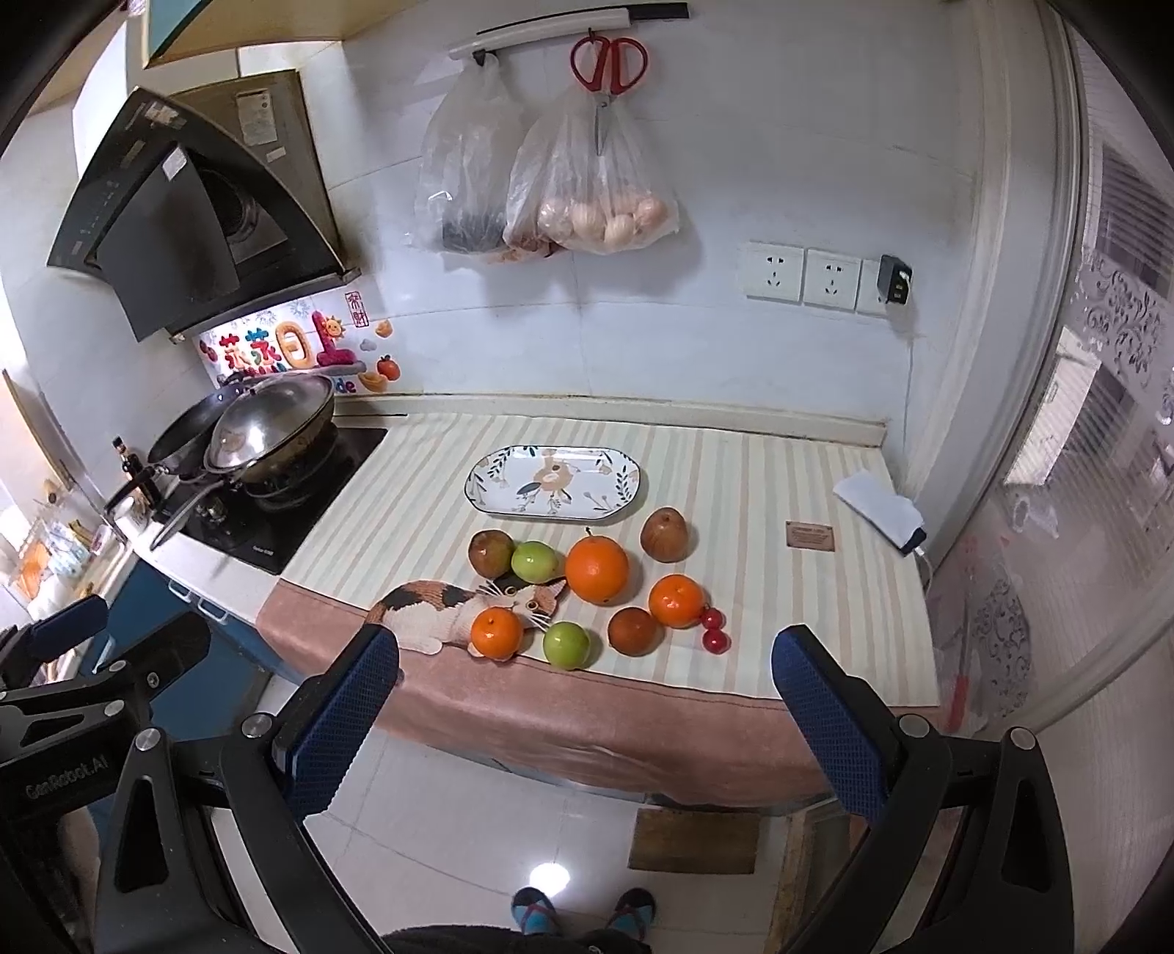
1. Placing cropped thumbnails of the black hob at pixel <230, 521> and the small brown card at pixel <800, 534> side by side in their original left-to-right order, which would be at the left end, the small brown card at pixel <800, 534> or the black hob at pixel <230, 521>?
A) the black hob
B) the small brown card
A)
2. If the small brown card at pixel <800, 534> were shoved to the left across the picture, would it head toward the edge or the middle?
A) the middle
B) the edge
A)
